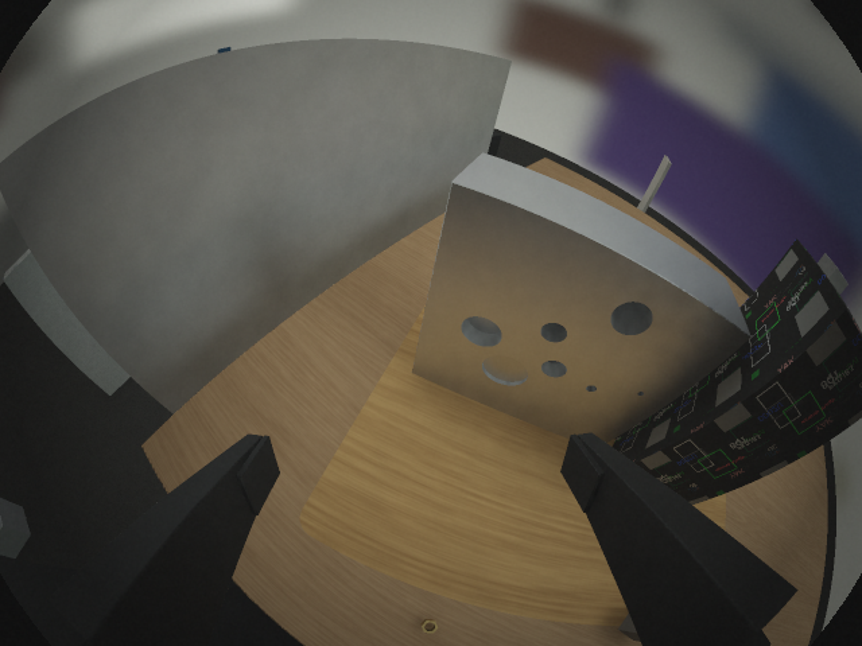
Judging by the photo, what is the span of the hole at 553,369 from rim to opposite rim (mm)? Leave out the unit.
17
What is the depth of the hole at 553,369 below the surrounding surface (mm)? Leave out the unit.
11
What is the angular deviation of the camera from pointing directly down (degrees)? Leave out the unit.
39
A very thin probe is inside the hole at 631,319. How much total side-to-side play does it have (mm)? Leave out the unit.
23
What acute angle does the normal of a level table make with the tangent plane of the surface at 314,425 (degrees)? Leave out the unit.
90
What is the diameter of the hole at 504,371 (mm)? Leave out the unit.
32
